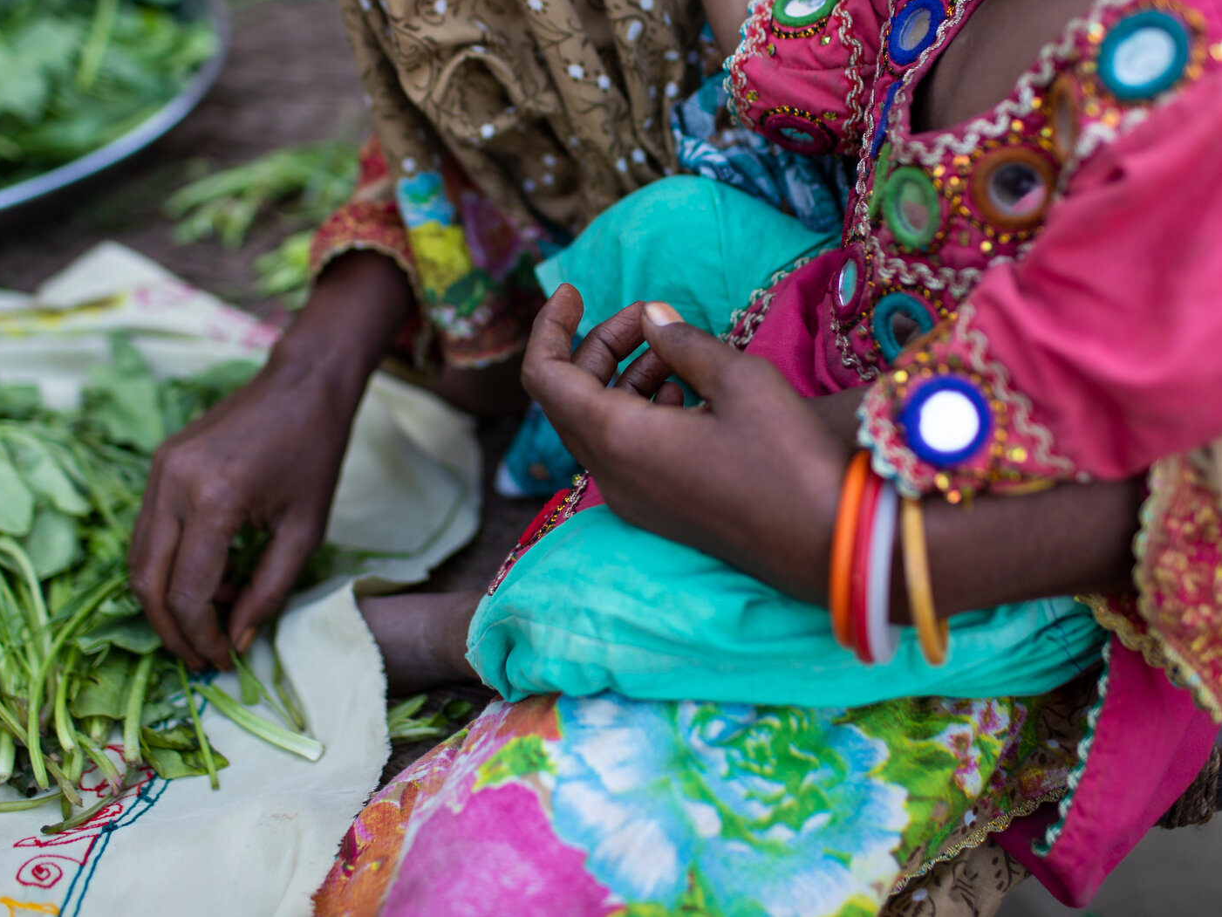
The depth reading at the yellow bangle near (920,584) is 42.8cm.
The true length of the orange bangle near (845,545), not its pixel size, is 6.0cm.
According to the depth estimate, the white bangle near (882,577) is 42.9cm from the camera.
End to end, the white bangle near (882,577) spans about 5.7cm.
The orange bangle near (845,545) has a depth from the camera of 43.0cm.
